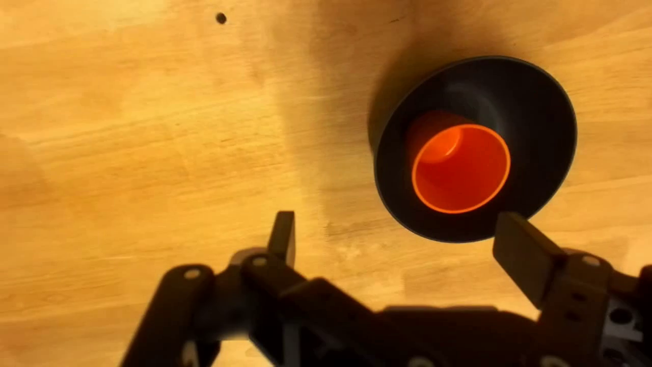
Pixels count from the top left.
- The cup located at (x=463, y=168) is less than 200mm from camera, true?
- No.
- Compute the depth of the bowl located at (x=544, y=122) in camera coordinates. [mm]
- About 328mm.
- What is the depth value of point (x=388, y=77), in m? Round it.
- About 0.35m.
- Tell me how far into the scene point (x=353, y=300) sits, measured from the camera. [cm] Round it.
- About 9cm.
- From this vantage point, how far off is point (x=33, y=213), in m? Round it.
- About 0.41m.
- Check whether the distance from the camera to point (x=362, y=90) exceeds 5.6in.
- Yes.
